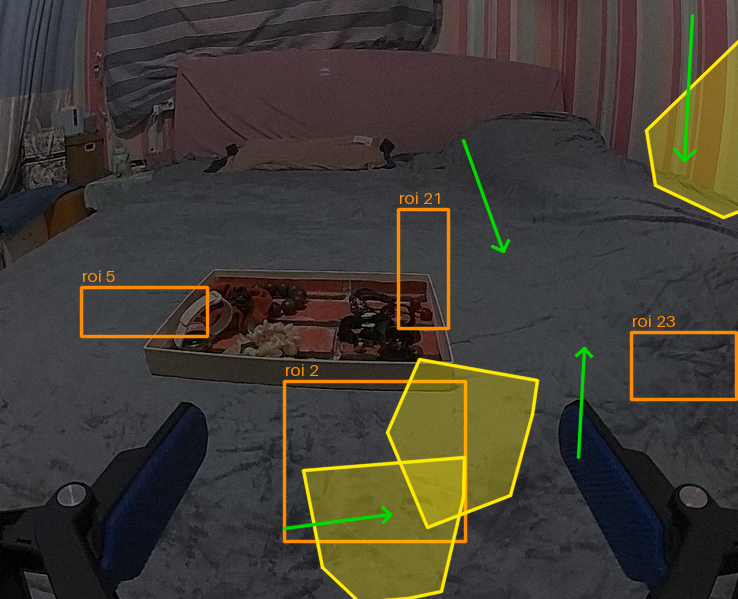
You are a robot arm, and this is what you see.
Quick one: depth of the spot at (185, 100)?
about 187.0 centimeters
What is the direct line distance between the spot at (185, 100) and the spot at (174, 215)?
about 121.2 centimeters
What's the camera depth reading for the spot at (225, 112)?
about 189.7 centimeters
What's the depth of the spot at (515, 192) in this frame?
about 112.7 centimeters
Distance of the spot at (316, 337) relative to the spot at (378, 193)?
about 82.8 centimeters
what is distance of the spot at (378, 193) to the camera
about 126.1 centimeters
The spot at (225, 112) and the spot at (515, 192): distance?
about 149.5 centimeters
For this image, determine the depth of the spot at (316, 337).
about 52.4 centimeters
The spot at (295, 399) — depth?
about 41.1 centimeters
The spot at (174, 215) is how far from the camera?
about 104.3 centimeters
